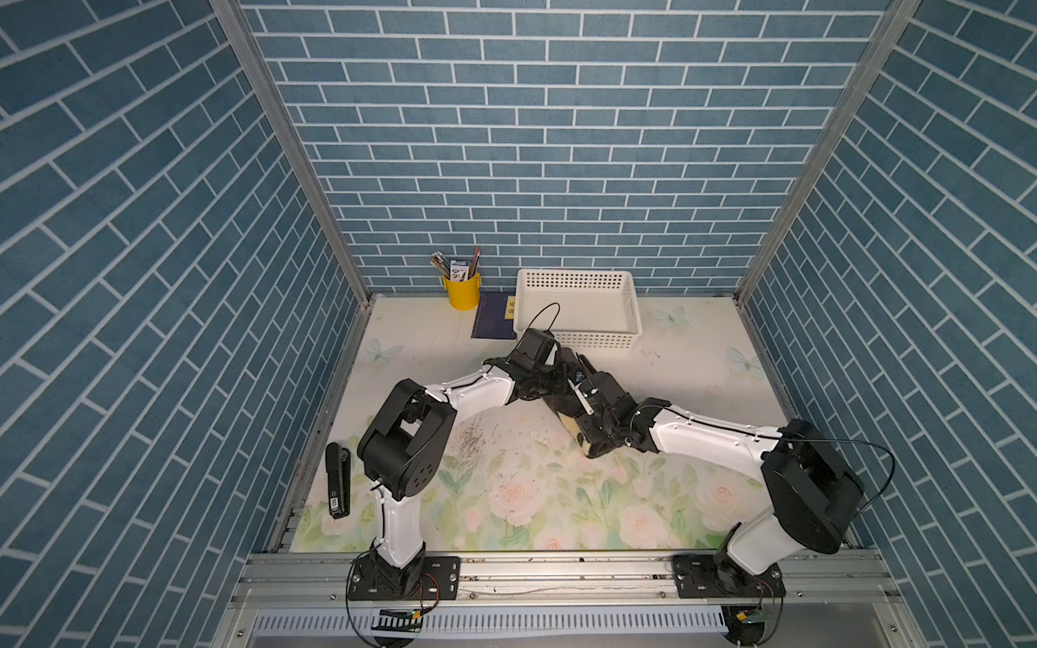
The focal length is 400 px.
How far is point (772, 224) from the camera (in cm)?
107.5
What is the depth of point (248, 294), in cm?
77.1
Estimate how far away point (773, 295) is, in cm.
112.8
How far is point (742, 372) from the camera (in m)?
1.071
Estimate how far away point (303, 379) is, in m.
0.946
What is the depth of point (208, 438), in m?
0.671
